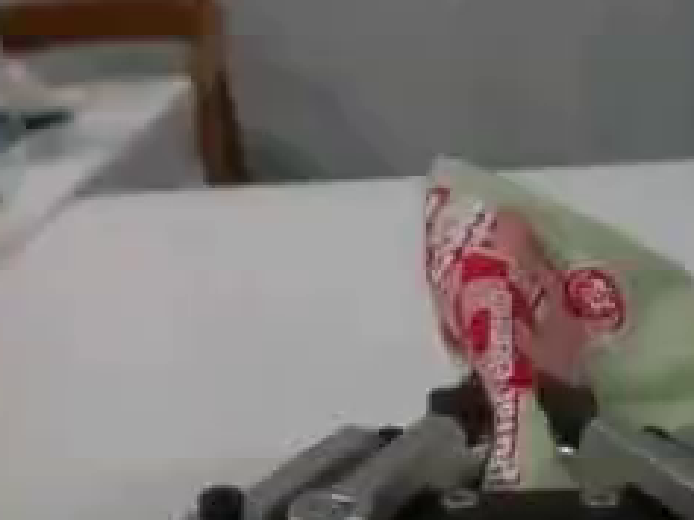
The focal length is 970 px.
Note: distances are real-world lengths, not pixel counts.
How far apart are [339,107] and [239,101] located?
20.0cm

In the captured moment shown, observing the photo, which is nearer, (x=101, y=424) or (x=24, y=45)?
(x=101, y=424)

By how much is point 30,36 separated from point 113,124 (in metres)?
1.061

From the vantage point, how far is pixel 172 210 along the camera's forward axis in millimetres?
590

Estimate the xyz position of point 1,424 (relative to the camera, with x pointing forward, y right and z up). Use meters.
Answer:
(0.405, -0.134, -0.063)

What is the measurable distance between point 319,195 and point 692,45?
52.47 inches

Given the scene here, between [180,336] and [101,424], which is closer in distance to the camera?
[101,424]

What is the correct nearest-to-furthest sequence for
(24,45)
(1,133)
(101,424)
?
(101,424), (1,133), (24,45)

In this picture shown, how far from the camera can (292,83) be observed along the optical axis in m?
1.875

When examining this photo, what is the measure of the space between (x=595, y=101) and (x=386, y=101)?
1.305 ft

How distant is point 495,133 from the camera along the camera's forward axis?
183.6cm

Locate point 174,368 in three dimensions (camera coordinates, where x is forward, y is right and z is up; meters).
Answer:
(0.423, -0.070, -0.044)

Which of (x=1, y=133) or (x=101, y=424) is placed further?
(x=1, y=133)

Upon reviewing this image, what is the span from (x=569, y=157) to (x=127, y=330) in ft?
4.851

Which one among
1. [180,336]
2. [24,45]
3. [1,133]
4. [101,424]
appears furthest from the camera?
[24,45]

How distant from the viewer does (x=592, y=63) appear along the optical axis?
5.709 feet

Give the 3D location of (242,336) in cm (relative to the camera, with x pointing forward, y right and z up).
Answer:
(44.0, -4.4, -3.3)

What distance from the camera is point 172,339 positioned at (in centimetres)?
44.8

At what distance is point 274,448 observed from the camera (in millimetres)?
363

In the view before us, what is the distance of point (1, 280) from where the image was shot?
20.95 inches

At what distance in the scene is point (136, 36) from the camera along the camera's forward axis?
1707 mm

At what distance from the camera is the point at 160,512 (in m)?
0.340

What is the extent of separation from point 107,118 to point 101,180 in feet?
0.411
